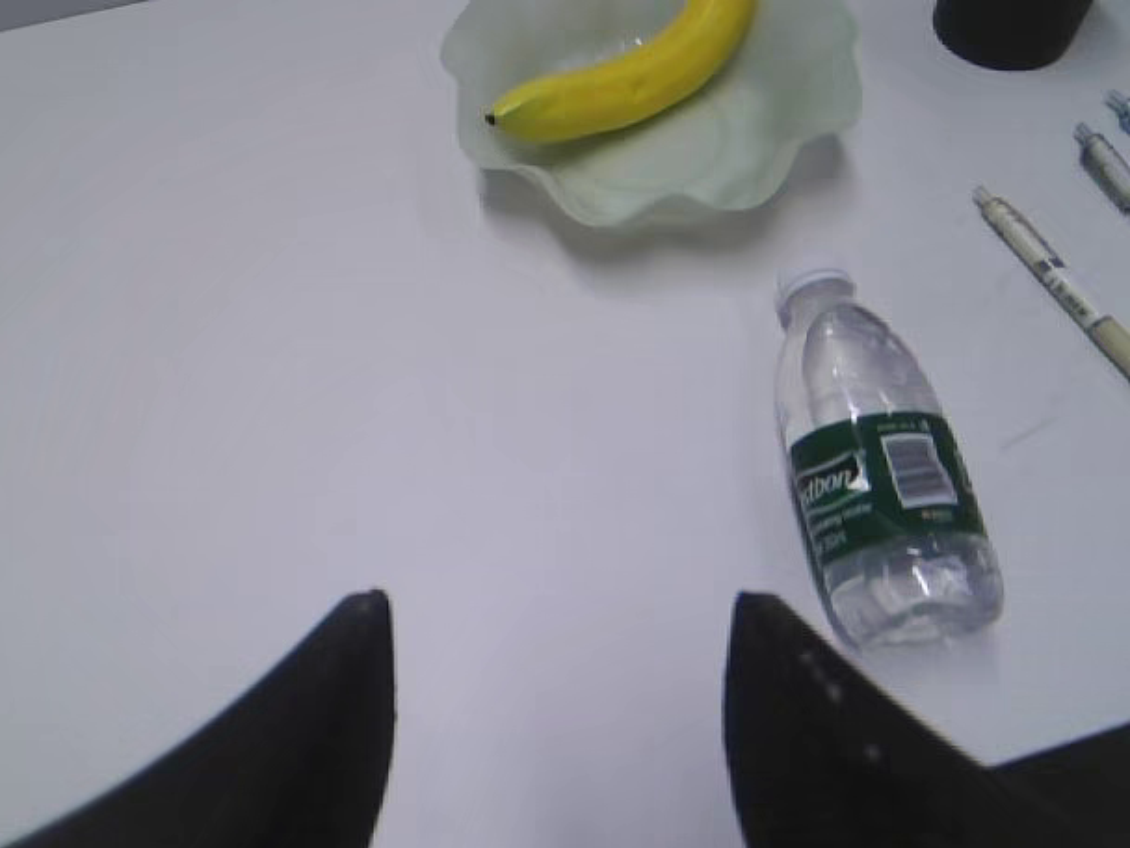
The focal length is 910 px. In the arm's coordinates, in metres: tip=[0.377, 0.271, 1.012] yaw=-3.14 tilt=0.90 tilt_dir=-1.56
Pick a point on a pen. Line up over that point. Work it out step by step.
Pen: at (1015, 231)
Where the gripper would land: (554, 846)
Offset right in the image ≈ 0.227 m
Offset up in the image ≈ 0.277 m
Image right, in the arm's axes = (cos(yaw), sin(yaw)) = (cos(-3.14), sin(-3.14)) = (-1.000, -0.002)
Image up, in the arm's axes = (-sin(yaw), cos(yaw)) = (0.002, -1.000)
Move = offset right × image right + offset up × image up = 0.227 × (-1.000, -0.002) + 0.277 × (0.002, -1.000) = (-0.226, -0.277) m
New position = tip + move = (0.377, 0.271) + (-0.226, -0.277) = (0.151, -0.006) m
Distance to move = √((-0.226)² + (-0.277)²) = 0.357 m
Lined up before moving (within 0.02 m)? 0.357 ≥ 0.02, so no
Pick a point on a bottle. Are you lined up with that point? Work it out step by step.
Bottle: at (900, 553)
Where the gripper would land: (554, 846)
Offset right in the image ≈ 0.122 m
Offset up in the image ≈ 0.090 m
Image right, in the arm's axes = (cos(yaw), sin(yaw)) = (cos(-3.14), sin(-3.14)) = (-1.000, -0.002)
Image up, in the arm's axes = (-sin(yaw), cos(yaw)) = (0.002, -1.000)
Move = offset right × image right + offset up × image up = 0.122 × (-1.000, -0.002) + 0.090 × (0.002, -1.000) = (-0.122, -0.090) m
New position = tip + move = (0.377, 0.271) + (-0.122, -0.090) = (0.255, 0.181) m
Distance to move = √((-0.122)² + (-0.090)²) = 0.152 m
Lined up (within 0.02 m)? 0.152 ≥ 0.02, so no
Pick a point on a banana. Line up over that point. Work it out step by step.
Banana: at (612, 93)
Where the gripper would land: (554, 846)
Offset right in the image ≈ 0.032 m
Offset up in the image ≈ 0.354 m
Image right, in the arm's axes = (cos(yaw), sin(yaw)) = (cos(-3.14), sin(-3.14)) = (-1.000, -0.002)
Image up, in the arm's axes = (-sin(yaw), cos(yaw)) = (0.002, -1.000)
Move = offset right × image right + offset up × image up = 0.032 × (-1.000, -0.002) + 0.354 × (0.002, -1.000) = (-0.031, -0.354) m
New position = tip + move = (0.377, 0.271) + (-0.031, -0.354) = (0.346, -0.083) m
Distance to move = √((-0.031)² + (-0.354)²) = 0.355 m
Lined up before moving (within 0.02 m)? 0.355 ≥ 0.02, so no
